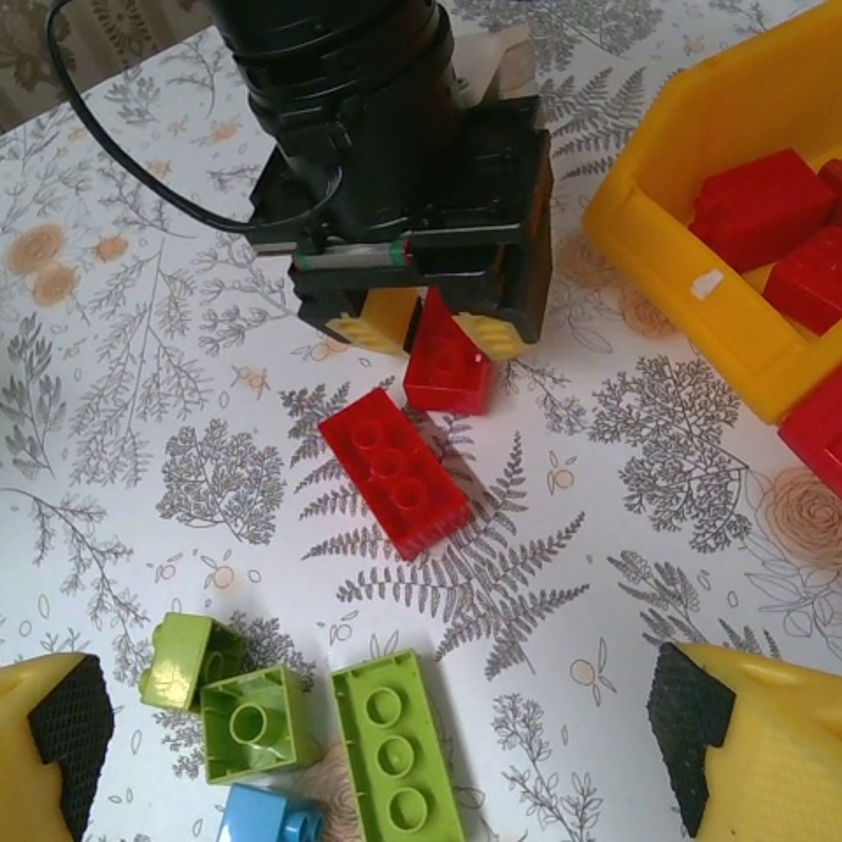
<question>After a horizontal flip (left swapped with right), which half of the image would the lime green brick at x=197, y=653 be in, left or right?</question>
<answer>right</answer>
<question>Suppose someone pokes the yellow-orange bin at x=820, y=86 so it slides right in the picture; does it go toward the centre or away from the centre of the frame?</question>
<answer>away from the centre</answer>
